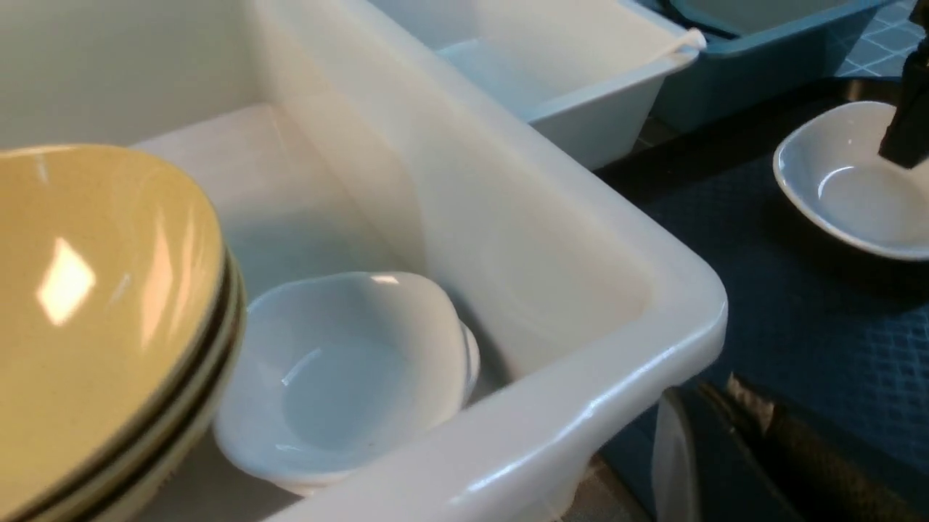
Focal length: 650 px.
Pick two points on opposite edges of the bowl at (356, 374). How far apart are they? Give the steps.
Actual size ~ 13.3 cm
Opposite edges: (216, 435), (451, 303)
Apparent size = sqrt((451 - 216)**2 + (435 - 303)**2) = 270 px
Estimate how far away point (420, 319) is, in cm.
36.1
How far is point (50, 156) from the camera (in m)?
0.34
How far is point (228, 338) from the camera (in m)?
0.29
